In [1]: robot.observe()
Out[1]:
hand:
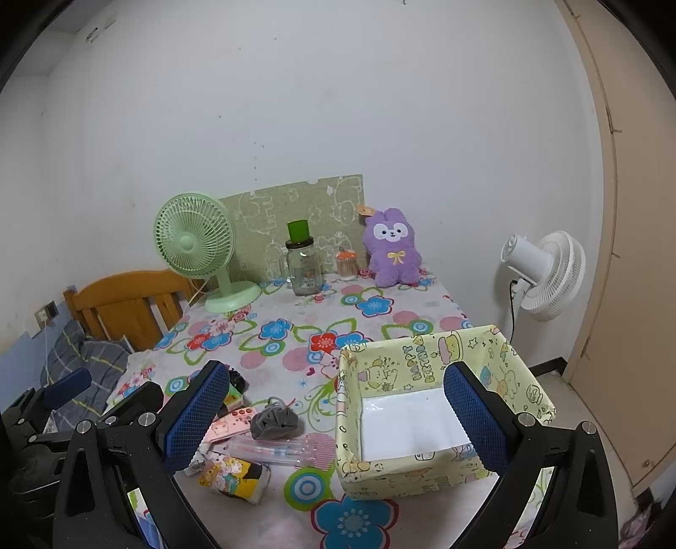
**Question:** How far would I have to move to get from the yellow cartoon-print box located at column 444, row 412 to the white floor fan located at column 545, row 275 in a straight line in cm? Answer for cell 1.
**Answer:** 58.0 cm

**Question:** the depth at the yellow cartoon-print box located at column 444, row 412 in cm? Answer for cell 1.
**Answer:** 27.8 cm

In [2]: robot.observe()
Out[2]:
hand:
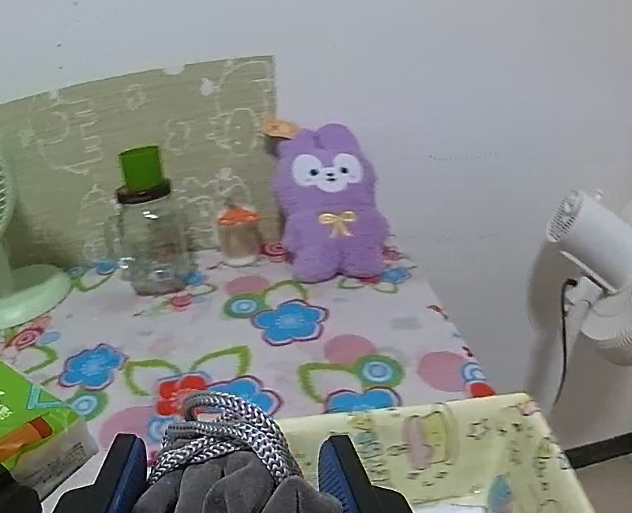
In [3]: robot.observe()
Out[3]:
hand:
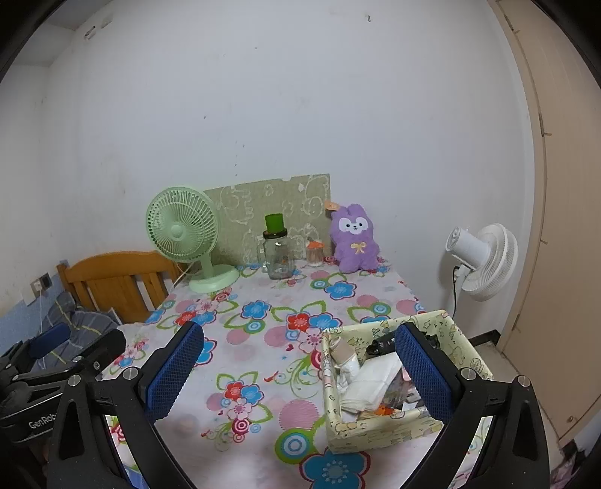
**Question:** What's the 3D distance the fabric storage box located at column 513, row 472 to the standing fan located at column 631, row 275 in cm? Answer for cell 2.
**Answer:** 52.1 cm

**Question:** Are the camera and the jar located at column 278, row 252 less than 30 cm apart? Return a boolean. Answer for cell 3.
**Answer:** false

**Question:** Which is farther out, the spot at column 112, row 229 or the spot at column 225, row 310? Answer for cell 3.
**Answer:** the spot at column 112, row 229

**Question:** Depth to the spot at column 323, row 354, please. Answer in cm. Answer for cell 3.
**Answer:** 26.3 cm

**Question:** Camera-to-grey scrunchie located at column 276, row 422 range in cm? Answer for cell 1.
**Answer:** 26.4 cm

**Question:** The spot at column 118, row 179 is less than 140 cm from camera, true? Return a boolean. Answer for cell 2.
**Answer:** true

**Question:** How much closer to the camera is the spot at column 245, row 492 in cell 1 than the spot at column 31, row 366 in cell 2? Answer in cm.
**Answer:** 26.5 cm

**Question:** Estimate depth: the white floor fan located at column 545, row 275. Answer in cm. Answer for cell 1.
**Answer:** 56.6 cm

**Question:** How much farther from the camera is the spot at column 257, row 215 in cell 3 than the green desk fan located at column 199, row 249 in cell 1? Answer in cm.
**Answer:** 22.8 cm

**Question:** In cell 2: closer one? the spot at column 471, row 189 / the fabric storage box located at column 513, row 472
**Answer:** the fabric storage box located at column 513, row 472

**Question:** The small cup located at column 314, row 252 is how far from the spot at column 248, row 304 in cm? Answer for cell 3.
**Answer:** 26.3 cm

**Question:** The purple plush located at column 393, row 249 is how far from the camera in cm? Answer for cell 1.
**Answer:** 62.9 cm

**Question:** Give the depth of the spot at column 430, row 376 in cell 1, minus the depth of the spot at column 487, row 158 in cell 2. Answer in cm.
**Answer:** -44.1 cm

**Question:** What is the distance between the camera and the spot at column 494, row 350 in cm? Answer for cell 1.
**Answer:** 26.4 cm

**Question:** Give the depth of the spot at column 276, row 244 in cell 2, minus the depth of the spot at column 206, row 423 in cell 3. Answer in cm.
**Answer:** 46.7 cm

